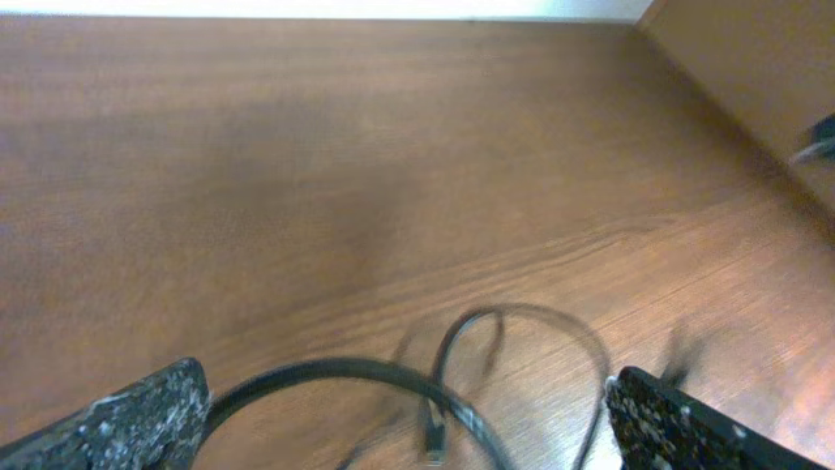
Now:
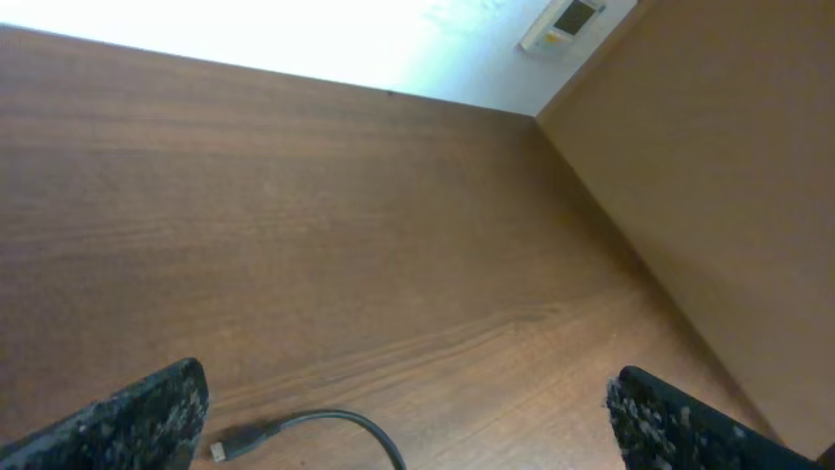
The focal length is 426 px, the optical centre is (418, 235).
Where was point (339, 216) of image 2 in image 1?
[434, 142]
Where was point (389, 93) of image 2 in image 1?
[471, 22]
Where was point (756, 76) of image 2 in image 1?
out of view
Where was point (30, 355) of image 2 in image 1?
[202, 267]
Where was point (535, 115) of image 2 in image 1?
[637, 19]
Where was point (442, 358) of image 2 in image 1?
[547, 268]
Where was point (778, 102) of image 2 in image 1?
out of view
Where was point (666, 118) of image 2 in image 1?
out of view
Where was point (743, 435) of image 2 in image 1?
on the gripper
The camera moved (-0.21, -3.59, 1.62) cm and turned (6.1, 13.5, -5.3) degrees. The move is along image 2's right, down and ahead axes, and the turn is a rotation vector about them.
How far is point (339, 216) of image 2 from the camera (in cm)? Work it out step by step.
Same point in image 1: (434, 142)
Lens distortion: small
Corrected for the turn = (434, 142) rotated by (-6.1, -13.5, 5.3) degrees = (340, 185)
Shift in y = 185 - 216 = -31 px
Pixels from centre = 185 - 235 = -50 px
Depth = (focal length × move down - pixels from centre × move ahead) / shift = (426 × (-3.59) - (-50) × 1.62) / (-31) = (-1529.34 - (-81)) / (-31) = -1448.34 / (-31) = 46.7 cm
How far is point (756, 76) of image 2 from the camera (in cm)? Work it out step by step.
Same point in image 1: out of view, so can't triangulate
Estimated depth ≈ 69.3 cm
